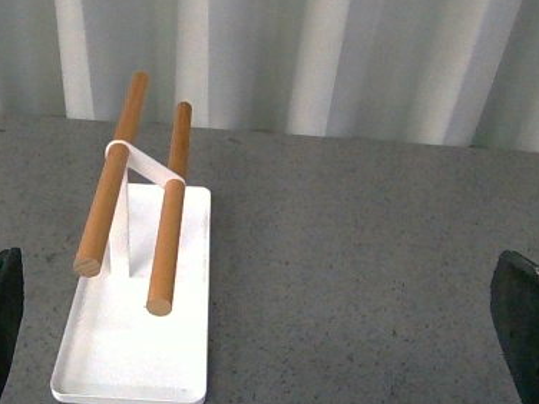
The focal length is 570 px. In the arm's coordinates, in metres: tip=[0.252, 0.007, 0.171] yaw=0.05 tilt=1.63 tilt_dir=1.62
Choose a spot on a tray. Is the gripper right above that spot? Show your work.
Tray: pixel (138, 344)
Spot straight below the gripper: below the image
Error right in the image: about -0.046 m
Error up in the image: about 0.239 m
Image right, in the arm's axes = (cos(yaw), sin(yaw)) = (cos(0.05), sin(0.05)) = (0.999, 0.050)
Image up, in the arm's axes = (-sin(yaw), cos(yaw)) = (-0.050, 0.999)
Move = error right * image right + error up * image up = -0.046 * (0.999, 0.050) + 0.239 * (-0.050, 0.999) = (-0.058, 0.236) m
Goal = tip + move = (0.252, 0.007) + (-0.058, 0.236) = (0.194, 0.243) m
Distance to move = sqrt((-0.058)^2 + 0.236^2) = 0.243 m
Lined up (within 0.02 m)? 0.243 >= 0.02, so no
